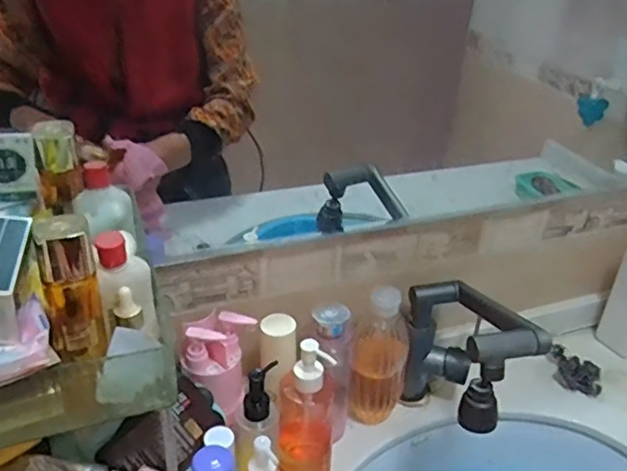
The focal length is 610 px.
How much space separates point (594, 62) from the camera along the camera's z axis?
121.1 centimetres

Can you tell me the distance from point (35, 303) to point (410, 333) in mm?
442

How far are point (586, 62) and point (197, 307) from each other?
0.986 m

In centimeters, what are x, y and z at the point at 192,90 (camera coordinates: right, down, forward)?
(-22.7, -27.1, 114.0)

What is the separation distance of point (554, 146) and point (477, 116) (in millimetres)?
416

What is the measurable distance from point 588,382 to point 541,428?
0.309 feet

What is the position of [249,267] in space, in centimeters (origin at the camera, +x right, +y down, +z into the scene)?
(-7.1, 3.6, 67.8)

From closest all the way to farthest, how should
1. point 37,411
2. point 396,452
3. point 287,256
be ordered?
1. point 37,411
2. point 287,256
3. point 396,452

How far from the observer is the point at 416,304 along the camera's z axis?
754 mm

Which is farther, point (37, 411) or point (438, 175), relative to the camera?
point (438, 175)

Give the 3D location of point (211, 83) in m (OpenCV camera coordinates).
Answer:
(-0.191, -0.283, 1.141)

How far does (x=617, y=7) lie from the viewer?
3.477 feet

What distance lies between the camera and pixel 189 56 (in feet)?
3.690

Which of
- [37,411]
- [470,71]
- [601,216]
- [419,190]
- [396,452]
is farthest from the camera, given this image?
[470,71]

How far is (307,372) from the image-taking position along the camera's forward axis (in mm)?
624

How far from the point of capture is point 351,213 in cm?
126.6

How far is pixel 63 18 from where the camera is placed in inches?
40.72

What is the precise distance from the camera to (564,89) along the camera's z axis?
1378 millimetres

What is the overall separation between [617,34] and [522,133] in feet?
1.877

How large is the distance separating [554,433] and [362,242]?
385 mm

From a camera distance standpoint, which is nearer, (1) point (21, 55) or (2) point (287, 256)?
(2) point (287, 256)

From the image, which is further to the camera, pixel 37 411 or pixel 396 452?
pixel 396 452

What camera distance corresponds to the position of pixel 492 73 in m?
1.658
